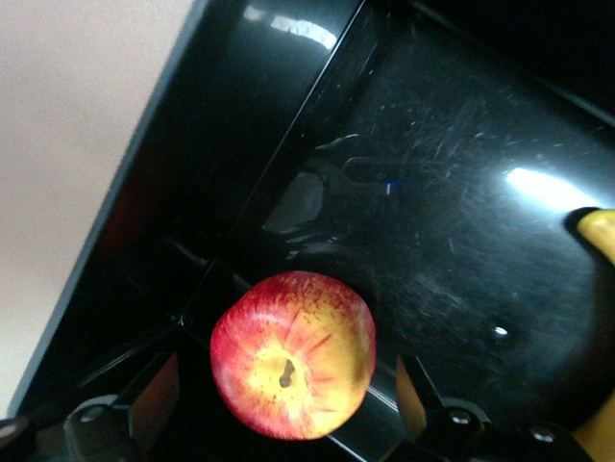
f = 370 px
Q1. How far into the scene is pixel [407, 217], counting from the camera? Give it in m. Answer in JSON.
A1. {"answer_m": 0.189}

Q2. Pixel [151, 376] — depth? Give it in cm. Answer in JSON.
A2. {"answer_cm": 13.0}

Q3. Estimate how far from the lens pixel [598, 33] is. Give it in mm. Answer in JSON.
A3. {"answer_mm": 125}

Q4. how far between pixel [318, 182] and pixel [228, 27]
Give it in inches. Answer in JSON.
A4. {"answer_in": 3.9}

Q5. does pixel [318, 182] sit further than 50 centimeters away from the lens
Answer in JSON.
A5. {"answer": false}

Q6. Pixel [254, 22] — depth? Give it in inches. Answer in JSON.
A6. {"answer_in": 4.6}

